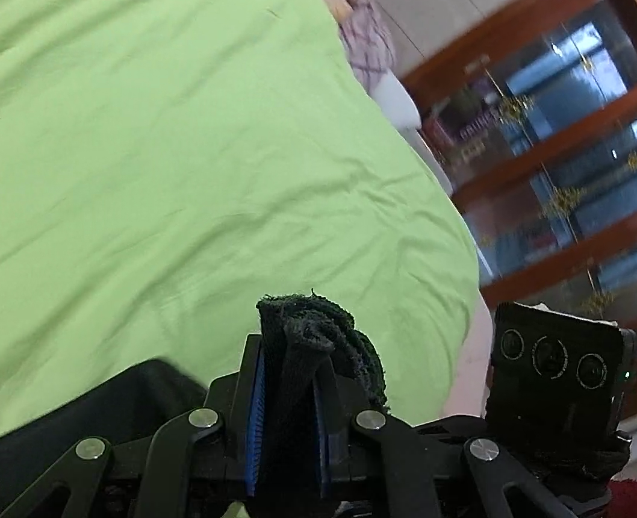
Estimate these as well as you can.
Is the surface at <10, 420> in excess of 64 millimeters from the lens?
yes
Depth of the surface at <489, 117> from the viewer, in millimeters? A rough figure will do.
2194 millimeters
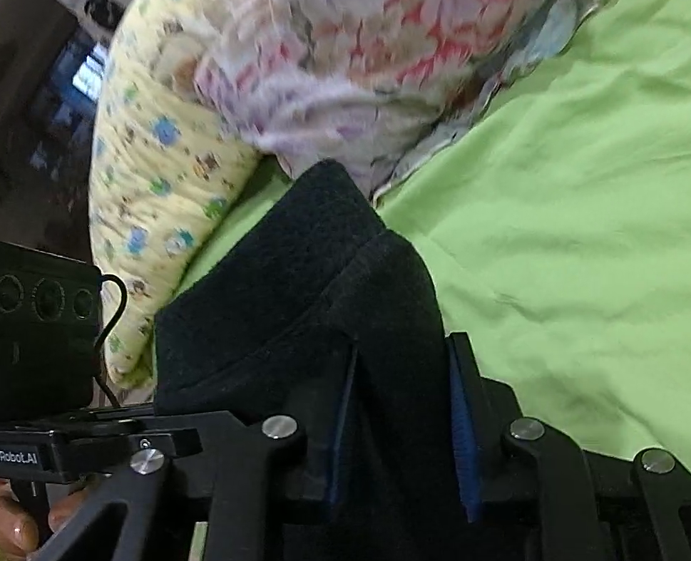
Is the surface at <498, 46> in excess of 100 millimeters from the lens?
yes
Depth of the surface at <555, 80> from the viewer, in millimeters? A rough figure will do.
257 millimeters
